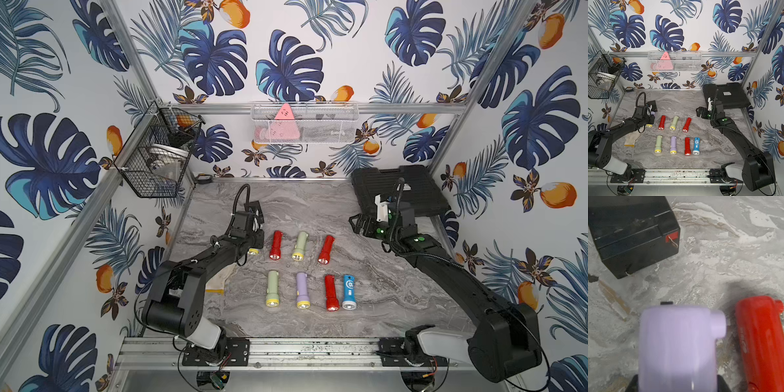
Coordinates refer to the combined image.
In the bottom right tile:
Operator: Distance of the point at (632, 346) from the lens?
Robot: about 16.3 centimeters
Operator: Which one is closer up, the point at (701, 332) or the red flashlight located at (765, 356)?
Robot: the point at (701, 332)
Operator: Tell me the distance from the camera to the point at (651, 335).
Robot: about 8.4 centimeters
